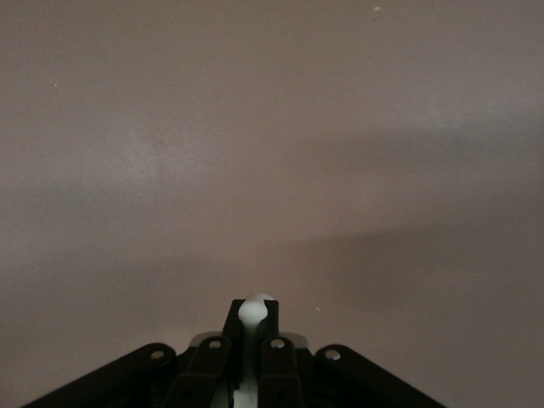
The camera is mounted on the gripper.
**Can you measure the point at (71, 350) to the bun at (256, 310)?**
About 25.8 cm, straight-line.

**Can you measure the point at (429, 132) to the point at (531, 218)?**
About 11.0 cm, straight-line.

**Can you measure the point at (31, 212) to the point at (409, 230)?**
About 32.1 cm, straight-line.

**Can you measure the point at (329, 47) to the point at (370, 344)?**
About 24.9 cm, straight-line.

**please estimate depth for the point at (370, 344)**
Looks like 28.7 cm.

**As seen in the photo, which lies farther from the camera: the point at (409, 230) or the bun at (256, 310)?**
The point at (409, 230) is deeper.

